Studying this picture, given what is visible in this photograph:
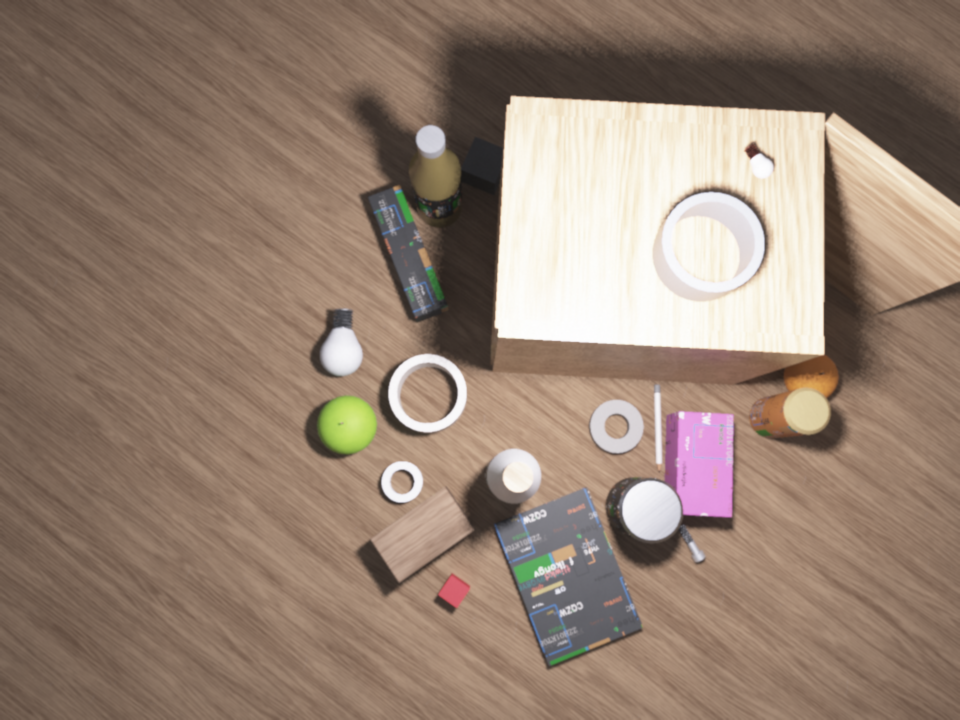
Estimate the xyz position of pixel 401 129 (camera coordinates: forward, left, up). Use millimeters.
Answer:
(1150, 105, 308)

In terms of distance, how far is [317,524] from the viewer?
108.4 centimetres

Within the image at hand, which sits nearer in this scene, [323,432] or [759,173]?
[759,173]

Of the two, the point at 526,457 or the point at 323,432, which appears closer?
the point at 526,457

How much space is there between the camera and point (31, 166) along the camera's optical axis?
3.742 ft

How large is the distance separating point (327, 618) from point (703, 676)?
0.470 m

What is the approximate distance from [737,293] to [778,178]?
122mm

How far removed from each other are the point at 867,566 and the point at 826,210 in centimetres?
45.0

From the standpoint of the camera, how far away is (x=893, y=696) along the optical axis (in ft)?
3.480

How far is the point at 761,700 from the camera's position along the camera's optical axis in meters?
1.059

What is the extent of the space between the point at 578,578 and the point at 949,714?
485 millimetres

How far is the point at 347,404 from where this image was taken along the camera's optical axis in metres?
1.042

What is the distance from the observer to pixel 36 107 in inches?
45.31

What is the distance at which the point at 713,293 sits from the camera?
78.1cm

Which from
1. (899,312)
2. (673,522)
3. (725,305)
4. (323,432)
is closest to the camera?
(725,305)

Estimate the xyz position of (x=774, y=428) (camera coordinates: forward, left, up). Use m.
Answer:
(1.024, -0.350, -0.081)

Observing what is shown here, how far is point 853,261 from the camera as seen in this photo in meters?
1.034
